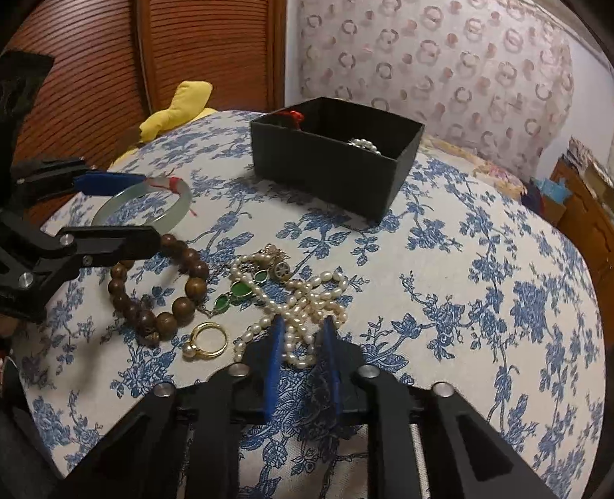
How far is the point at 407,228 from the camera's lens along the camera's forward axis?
187mm

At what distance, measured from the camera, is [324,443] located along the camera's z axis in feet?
0.288

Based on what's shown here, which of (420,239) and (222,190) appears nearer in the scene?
(420,239)

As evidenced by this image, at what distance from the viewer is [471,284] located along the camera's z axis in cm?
15.1

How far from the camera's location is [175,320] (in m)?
0.120

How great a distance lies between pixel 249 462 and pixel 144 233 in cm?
11.9

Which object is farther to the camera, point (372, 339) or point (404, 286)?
point (404, 286)

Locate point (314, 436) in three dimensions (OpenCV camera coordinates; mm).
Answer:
(4, 87, 90)

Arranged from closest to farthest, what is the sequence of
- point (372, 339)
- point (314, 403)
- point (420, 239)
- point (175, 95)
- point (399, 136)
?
1. point (314, 403)
2. point (372, 339)
3. point (420, 239)
4. point (399, 136)
5. point (175, 95)

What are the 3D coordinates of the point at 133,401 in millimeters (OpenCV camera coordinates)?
(-96, 82, 90)

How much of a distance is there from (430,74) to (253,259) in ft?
6.770

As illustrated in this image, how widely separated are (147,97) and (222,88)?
0.378 m

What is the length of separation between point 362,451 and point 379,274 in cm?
10.8

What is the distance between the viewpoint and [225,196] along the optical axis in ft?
0.681

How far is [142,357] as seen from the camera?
0.356 feet

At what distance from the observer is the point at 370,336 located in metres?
0.127

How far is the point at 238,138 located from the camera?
0.981 ft
